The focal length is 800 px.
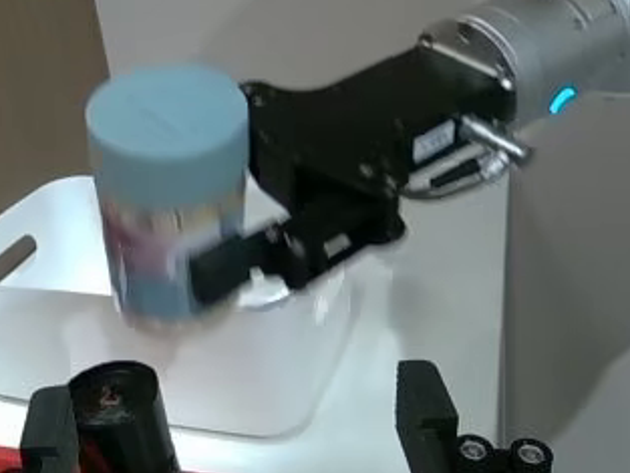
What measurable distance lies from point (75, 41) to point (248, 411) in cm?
56.9

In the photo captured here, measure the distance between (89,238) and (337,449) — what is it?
1.076ft

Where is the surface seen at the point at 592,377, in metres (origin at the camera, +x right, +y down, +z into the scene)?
(0.352, 0.177, 1.106)

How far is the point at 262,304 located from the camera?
510 millimetres

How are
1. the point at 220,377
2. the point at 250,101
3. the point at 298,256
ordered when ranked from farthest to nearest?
the point at 220,377 > the point at 250,101 > the point at 298,256

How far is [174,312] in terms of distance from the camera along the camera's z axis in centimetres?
25.2

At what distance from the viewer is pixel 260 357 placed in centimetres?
53.0

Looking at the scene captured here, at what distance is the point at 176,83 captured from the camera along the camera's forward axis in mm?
239

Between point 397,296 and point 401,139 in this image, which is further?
point 397,296

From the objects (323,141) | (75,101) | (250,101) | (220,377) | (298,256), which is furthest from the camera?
(75,101)

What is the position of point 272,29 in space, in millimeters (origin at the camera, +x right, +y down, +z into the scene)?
(-51, -250, 940)

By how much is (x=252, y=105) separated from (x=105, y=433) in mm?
151

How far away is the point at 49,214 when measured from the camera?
72.1 cm

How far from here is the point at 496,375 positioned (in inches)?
24.22

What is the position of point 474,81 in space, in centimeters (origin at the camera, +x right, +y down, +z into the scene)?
(6.2, -6.1, 31.7)

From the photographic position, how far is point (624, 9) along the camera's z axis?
1.144ft

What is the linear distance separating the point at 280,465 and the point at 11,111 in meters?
0.486

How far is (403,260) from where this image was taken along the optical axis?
786 millimetres

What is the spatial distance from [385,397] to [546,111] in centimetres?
31.5

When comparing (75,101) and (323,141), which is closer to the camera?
(323,141)

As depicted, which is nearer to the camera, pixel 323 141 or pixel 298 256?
pixel 298 256

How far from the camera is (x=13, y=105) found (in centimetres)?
81.0

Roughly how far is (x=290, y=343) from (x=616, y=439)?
0.758m
